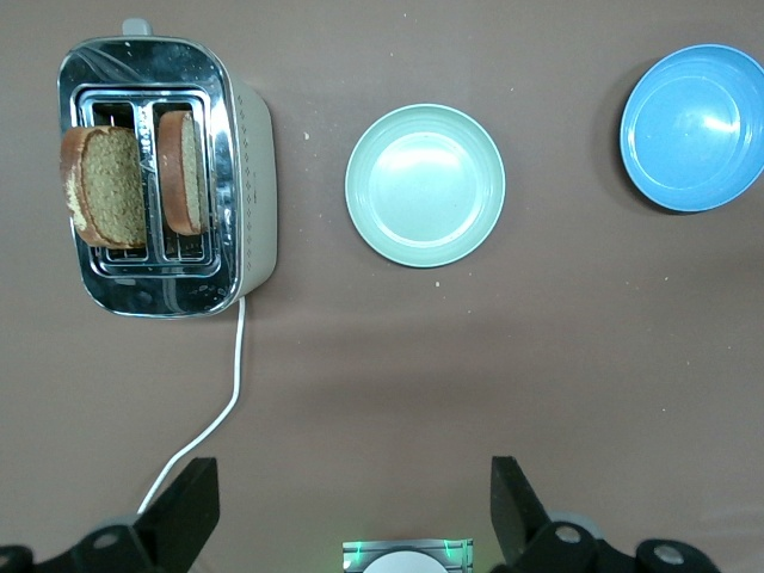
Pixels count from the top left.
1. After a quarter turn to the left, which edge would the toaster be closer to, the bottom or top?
bottom
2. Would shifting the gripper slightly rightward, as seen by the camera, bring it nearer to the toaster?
no
